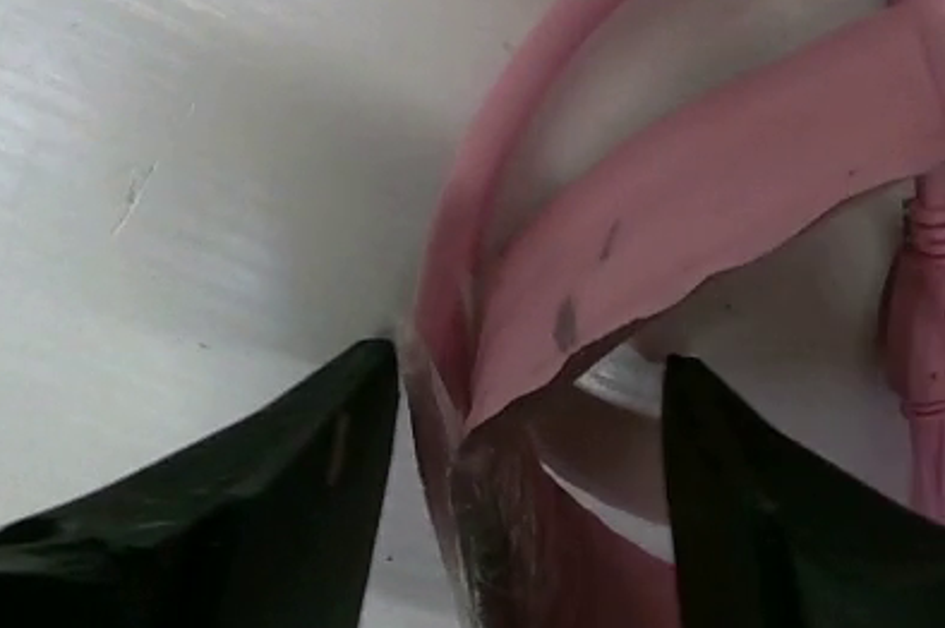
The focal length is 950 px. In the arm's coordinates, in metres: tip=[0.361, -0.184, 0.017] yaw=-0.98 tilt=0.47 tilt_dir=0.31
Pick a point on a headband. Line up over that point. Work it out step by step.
Headband: pixel (850, 113)
Spot straight below the gripper: (520, 356)
Offset right in the picture ≈ 0.031 m
Offset up in the picture ≈ 0.050 m
Picture right, in the arm's axes = (cos(yaw), sin(yaw)) = (cos(-0.98), sin(-0.98)) = (0.557, -0.830)
Picture up, in the arm's axes = (-sin(yaw), cos(yaw)) = (0.830, 0.557)
Move = offset right × picture right + offset up × picture up = 0.031 × (0.557, -0.830) + 0.050 × (0.830, 0.557) = (0.059, 0.002) m
Goal = tip + move = (0.361, -0.184) + (0.059, 0.002) = (0.420, -0.182) m
Distance to move = √(0.059² + 0.002²) = 0.059 m
Lined up to begin with (within 0.02 m)? 0.059 ≥ 0.02, so no
